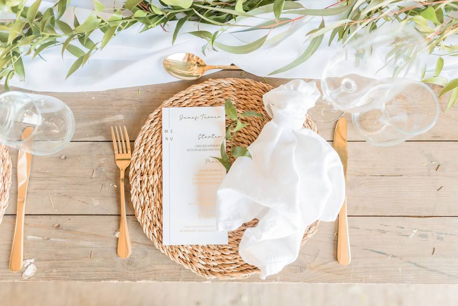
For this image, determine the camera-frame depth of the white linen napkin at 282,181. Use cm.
around 65.7 cm
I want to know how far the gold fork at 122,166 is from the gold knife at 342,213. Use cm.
around 36.2 cm
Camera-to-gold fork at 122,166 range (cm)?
around 73.6 cm
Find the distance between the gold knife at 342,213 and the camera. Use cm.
around 73.1 cm
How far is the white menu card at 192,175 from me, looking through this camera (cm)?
around 72.7 cm
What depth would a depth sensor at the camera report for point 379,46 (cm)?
around 57.3 cm
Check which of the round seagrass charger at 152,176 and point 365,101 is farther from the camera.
the round seagrass charger at 152,176
